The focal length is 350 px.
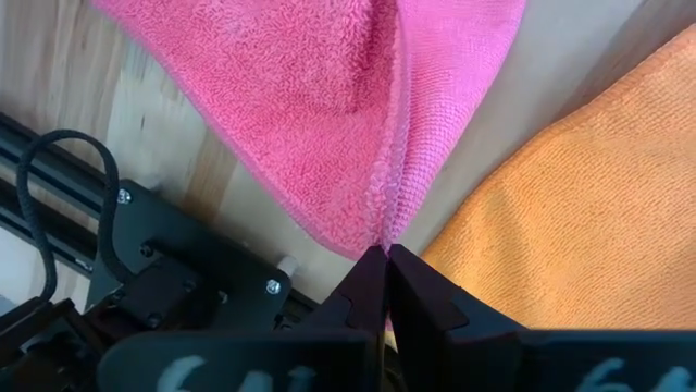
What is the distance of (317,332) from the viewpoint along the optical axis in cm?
3.6

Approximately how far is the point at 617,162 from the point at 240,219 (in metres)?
0.209

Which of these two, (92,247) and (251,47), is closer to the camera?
(251,47)

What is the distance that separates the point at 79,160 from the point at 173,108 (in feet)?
0.289

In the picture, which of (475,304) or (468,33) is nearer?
(475,304)

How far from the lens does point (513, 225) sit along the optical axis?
0.615 feet

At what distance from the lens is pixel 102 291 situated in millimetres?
234

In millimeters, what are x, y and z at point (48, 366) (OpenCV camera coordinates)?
(-107, 59, 124)

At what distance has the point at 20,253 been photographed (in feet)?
0.952

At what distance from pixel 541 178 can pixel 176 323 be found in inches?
8.10

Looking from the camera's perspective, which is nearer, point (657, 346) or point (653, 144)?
point (657, 346)

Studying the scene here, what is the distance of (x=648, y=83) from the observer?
14.0cm

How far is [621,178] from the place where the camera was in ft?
0.543

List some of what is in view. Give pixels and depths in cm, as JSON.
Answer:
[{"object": "orange towel", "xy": [566, 207], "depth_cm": 17.8}]

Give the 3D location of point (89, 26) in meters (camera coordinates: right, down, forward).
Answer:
(-0.153, -0.101, 0.203)

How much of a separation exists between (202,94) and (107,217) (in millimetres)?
91

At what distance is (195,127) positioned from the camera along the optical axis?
0.212 meters

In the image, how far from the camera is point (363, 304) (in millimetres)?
68
